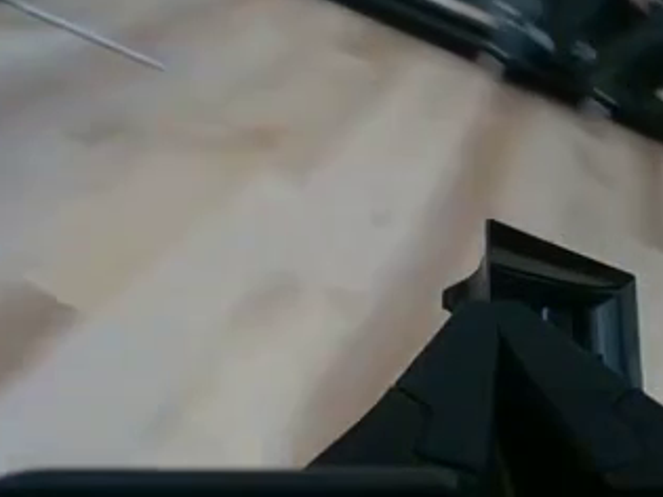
Query: Ranking the point at (x=314, y=68) and the point at (x=483, y=222) by distance from the camera, which comes out farther?
Result: point at (x=314, y=68)
Query: Depth comparison between the point at (x=129, y=257) and the point at (x=533, y=247): which is farther?
Result: point at (x=129, y=257)
Query: What depth does the camera see the point at (x=196, y=152) at, in cm?
Result: 39.4
Query: Identify whichever of the point at (x=175, y=1) and the point at (x=373, y=192) lies farther from the camera.
Result: point at (x=175, y=1)
Query: Now find how far the point at (x=314, y=68) is from the point at (x=196, y=152). Measure in cm.
Result: 17.0
